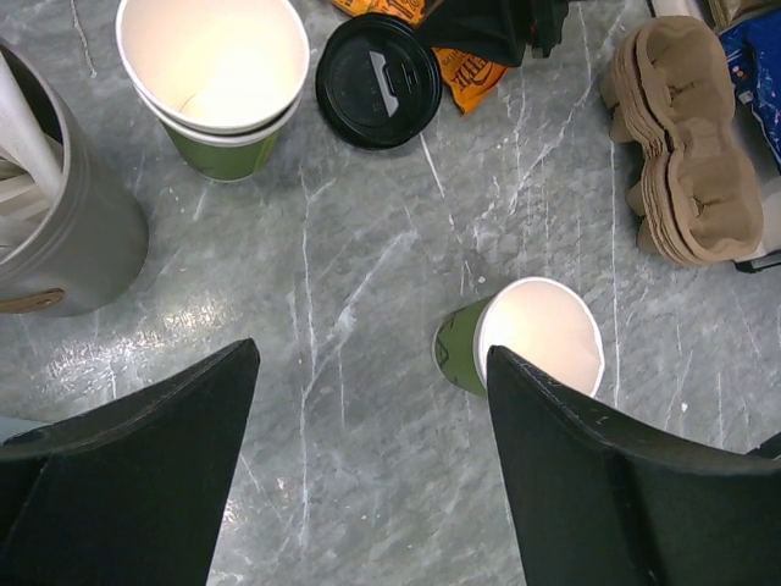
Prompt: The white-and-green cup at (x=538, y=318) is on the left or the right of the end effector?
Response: Right

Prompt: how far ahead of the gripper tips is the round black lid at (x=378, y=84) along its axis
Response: 11 in

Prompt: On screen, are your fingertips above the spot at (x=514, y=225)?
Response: No

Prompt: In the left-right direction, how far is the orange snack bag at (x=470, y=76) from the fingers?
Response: Right 3 in

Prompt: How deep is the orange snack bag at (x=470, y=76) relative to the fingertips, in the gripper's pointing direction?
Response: 12 in

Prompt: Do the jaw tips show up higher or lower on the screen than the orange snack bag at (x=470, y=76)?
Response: Lower

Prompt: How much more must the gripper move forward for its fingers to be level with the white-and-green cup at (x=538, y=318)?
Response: 4 in

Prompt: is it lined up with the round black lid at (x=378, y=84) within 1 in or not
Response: No

